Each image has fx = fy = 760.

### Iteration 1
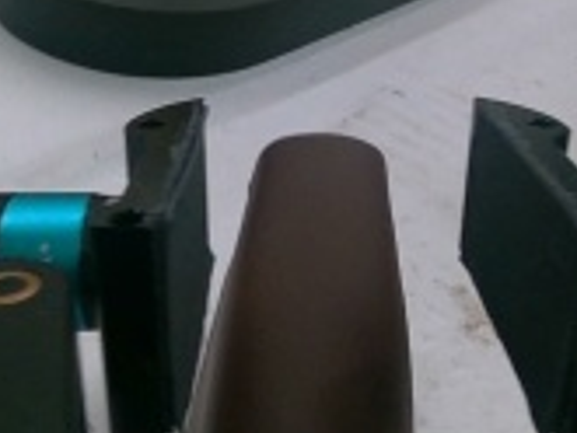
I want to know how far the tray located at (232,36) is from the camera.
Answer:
~11.5 inches
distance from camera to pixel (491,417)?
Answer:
~8.2 inches
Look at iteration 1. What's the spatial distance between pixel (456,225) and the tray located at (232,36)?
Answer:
~4.4 inches
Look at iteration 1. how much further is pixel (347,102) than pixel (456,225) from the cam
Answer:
~1.7 inches

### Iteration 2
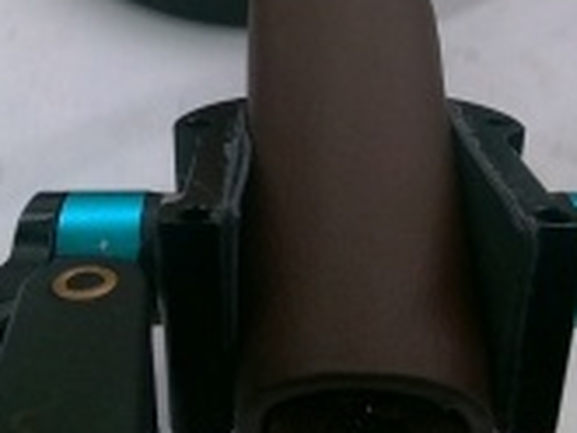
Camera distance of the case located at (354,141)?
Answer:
~3.8 inches
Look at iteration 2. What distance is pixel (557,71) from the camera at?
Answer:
~12.5 inches
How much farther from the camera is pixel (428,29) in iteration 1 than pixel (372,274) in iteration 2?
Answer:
10.7 inches
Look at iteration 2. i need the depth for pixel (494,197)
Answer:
~3.4 inches
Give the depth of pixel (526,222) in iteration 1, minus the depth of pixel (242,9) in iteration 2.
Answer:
-7.7 inches
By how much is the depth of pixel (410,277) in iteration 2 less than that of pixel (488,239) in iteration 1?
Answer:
1.0 inches
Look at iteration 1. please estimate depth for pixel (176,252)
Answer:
~3.5 inches
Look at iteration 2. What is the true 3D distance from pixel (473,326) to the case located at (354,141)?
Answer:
~1.1 inches
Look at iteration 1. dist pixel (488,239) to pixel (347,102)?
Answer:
~7.7 inches
